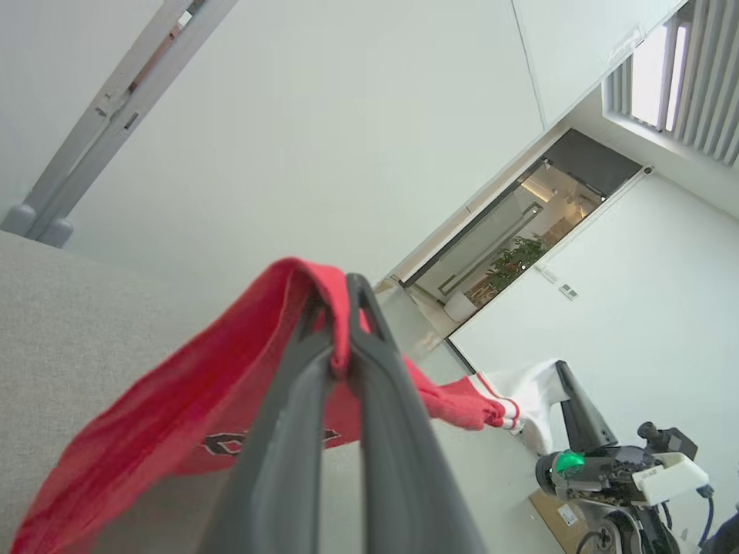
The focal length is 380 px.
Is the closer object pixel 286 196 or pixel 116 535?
pixel 116 535

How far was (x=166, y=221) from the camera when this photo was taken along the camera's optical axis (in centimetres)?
79.3

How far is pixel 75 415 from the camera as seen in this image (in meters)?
0.31

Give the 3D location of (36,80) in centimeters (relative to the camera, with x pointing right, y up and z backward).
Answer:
(-51.5, 30.6, -50.6)

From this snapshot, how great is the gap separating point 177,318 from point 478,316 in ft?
12.29

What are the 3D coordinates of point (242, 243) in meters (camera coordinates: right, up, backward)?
(-0.331, 0.088, -0.952)

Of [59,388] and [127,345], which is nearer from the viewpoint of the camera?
[59,388]

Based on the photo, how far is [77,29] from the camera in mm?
495

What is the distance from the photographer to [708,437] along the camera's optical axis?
3.05m

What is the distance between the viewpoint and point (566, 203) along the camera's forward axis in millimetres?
4037

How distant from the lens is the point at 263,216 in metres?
0.93

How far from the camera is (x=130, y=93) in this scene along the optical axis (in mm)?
596

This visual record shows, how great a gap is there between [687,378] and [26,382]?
13.595 feet

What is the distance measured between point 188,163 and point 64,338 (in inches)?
19.12

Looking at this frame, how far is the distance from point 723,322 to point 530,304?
1.44 m

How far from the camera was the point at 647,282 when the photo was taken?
3.54 metres

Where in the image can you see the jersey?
[181, 401]
